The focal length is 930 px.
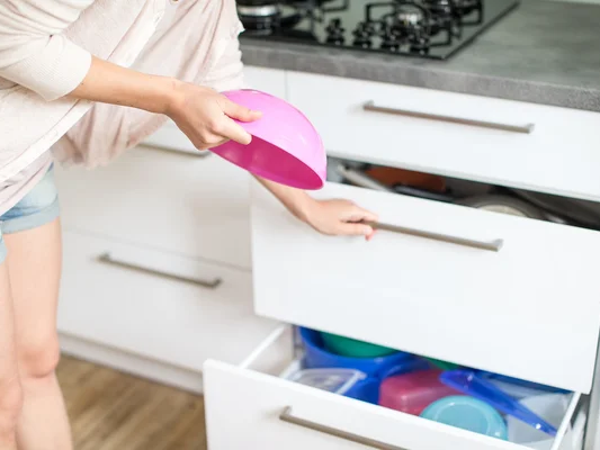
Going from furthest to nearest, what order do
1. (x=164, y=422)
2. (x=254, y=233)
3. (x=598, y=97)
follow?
(x=164, y=422)
(x=254, y=233)
(x=598, y=97)

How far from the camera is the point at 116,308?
6.47 feet

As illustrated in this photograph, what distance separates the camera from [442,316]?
1492 millimetres

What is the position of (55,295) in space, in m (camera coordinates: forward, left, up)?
(1.46, 0.38, -0.11)

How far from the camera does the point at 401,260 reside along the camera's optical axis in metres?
1.48

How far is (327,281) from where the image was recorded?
5.14 feet

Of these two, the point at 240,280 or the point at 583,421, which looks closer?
the point at 583,421

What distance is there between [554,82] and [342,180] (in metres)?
0.43

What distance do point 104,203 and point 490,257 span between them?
0.84m

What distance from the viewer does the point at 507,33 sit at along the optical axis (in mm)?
1633

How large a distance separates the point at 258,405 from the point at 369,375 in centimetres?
29

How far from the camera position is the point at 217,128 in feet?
3.66

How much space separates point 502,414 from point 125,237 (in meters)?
0.83

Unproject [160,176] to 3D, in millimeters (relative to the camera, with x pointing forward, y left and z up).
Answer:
(1784, 269, 94)

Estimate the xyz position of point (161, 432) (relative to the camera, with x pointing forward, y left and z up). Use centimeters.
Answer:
(190, 28, -43)

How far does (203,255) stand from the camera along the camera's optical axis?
181 centimetres

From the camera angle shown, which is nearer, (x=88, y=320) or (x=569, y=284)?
(x=569, y=284)

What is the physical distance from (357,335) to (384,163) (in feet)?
0.99

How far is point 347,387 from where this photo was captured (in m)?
1.62

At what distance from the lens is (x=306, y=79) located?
1.53 meters

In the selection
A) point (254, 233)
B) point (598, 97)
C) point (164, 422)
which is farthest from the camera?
point (164, 422)

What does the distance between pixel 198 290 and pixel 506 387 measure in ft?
2.05
